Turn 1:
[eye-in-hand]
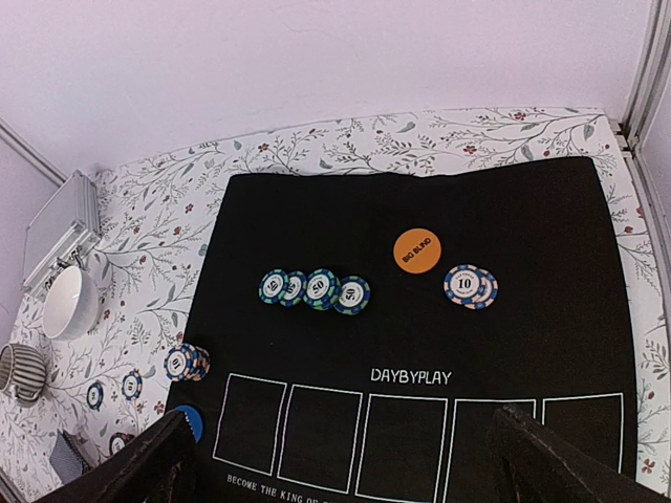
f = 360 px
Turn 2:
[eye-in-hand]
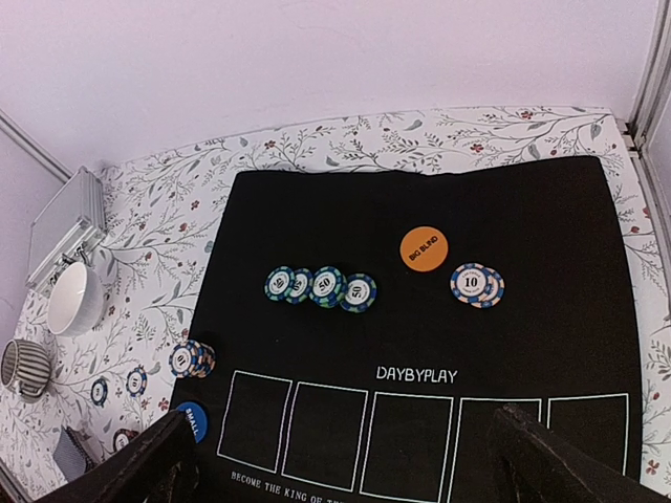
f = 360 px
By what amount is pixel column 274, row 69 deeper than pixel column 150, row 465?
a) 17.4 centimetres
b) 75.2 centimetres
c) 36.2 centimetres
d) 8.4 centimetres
c
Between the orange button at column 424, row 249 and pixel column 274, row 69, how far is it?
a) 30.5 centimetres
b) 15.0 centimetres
a
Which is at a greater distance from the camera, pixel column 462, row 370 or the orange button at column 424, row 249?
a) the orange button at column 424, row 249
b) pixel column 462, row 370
a
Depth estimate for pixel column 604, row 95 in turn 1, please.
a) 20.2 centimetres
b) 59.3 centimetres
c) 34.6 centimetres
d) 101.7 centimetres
c
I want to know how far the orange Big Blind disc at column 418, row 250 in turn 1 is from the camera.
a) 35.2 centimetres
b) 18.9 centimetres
a
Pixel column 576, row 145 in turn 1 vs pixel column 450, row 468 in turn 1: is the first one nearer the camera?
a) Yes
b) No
b
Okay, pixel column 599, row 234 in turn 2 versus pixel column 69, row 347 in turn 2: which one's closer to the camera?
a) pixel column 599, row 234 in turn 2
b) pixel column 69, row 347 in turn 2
a
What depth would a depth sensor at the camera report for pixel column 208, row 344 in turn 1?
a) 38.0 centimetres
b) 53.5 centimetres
a
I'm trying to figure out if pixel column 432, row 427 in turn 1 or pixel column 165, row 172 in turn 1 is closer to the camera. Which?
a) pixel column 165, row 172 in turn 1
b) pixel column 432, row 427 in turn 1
b
